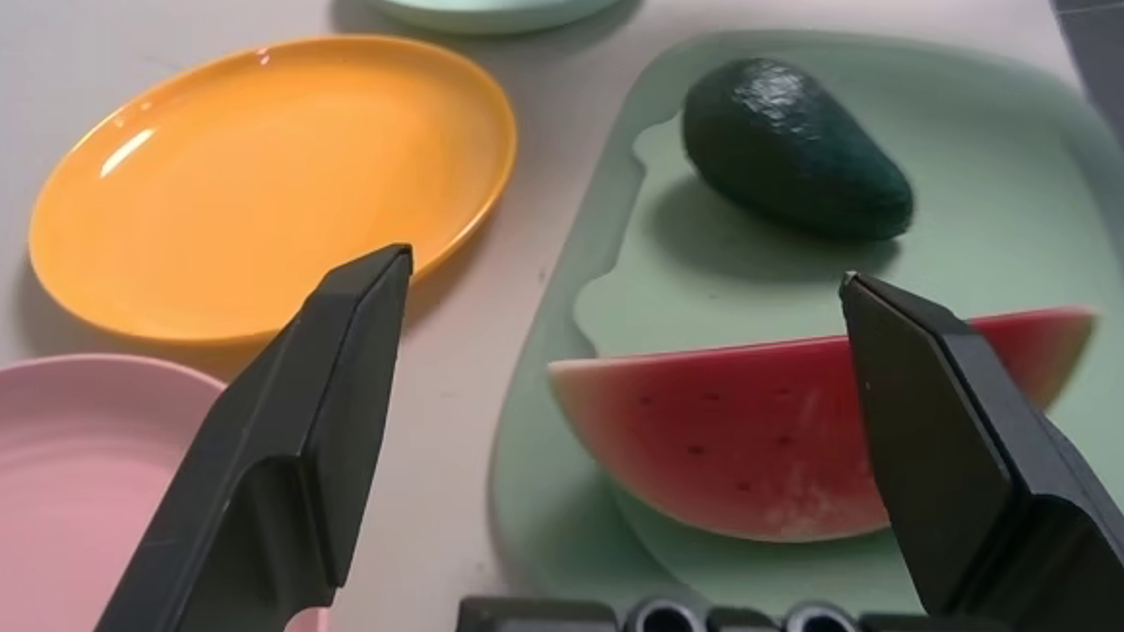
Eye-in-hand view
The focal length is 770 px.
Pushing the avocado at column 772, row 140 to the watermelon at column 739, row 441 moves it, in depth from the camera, closer
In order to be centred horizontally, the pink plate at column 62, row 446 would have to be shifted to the right.
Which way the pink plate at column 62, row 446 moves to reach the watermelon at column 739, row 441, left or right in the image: right.
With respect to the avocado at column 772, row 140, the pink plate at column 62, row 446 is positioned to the left in the frame.
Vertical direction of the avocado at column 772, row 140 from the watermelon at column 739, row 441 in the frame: up
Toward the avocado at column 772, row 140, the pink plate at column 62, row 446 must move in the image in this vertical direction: up.
